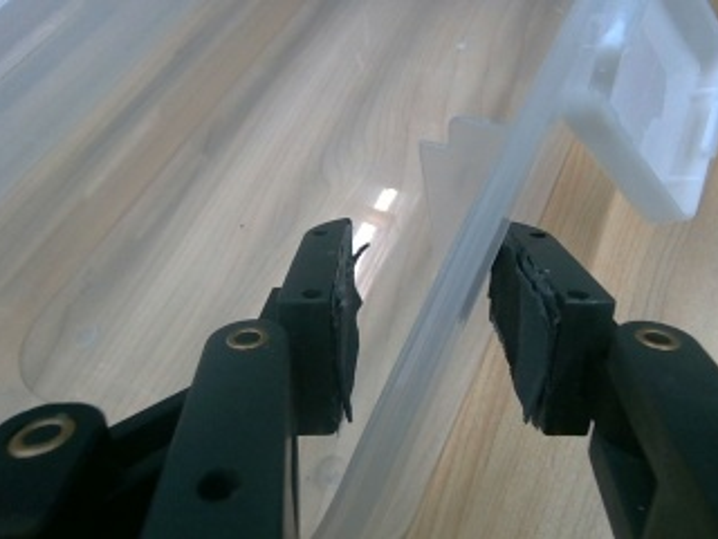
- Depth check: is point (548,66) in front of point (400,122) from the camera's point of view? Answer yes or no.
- yes
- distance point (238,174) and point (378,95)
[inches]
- Estimated: 3.1 inches.
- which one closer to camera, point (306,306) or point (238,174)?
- Point (306,306) is in front.
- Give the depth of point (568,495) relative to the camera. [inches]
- 5.6 inches, roughly.
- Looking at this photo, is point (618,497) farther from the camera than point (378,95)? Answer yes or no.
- no
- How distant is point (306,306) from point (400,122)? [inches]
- roughly 6.7 inches
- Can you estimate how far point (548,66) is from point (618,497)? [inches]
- Around 3.2 inches, point to point.
